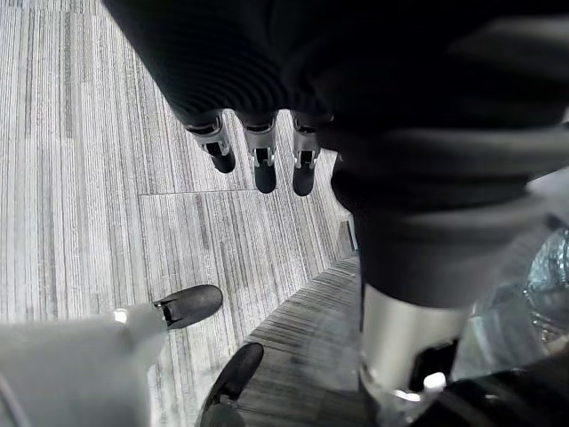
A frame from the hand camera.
Question: Please report the distance between the lens and the surface at (546, 375). Measure in cm.
Answer: 9.9 cm

Question: Please report the distance between the lens and the surface at (213, 124). Measure in cm.
Answer: 11.1 cm

Question: Please report the distance between the lens and the surface at (42, 260). Measure in cm.
Answer: 46.6 cm

Question: Please report the distance between the lens and the surface at (196, 271). Measure in cm.
Answer: 53.2 cm

Question: Please report the distance between the lens and the surface at (146, 290). Measure in cm.
Answer: 50.1 cm

Question: Please report the distance between the lens and the surface at (43, 237). Measure in cm.
Answer: 47.4 cm

